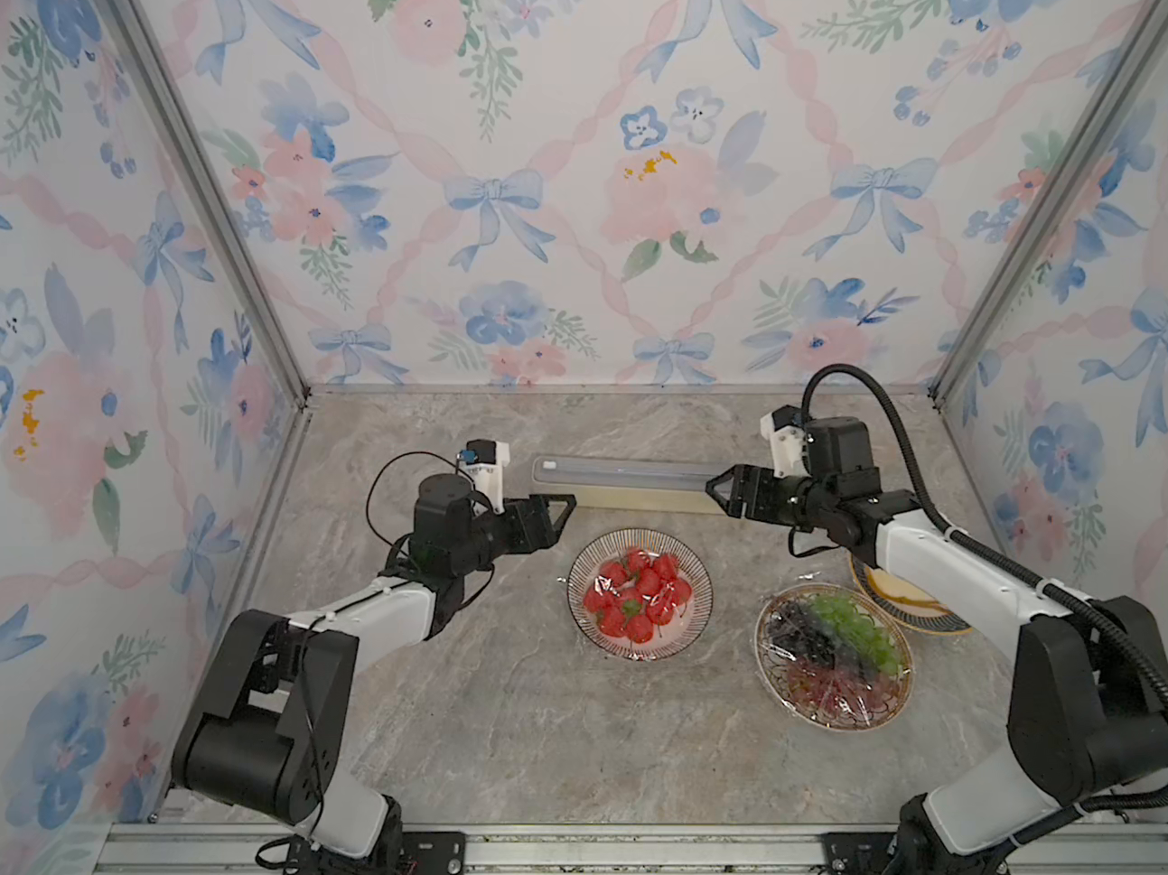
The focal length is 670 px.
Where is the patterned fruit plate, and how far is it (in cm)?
(777, 687), 86.3 cm
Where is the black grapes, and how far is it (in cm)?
(796, 628), 90.1 cm
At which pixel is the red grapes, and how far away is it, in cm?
(836, 693), 84.1 cm
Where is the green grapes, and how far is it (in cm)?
(844, 613), 91.5 cm
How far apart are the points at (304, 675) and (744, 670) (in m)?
0.614
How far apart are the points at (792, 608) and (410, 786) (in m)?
0.540
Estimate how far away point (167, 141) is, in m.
0.879
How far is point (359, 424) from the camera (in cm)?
118.8
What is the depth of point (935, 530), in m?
0.608
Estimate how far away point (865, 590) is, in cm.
94.6
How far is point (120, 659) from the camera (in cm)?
79.0
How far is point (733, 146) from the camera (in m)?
0.932
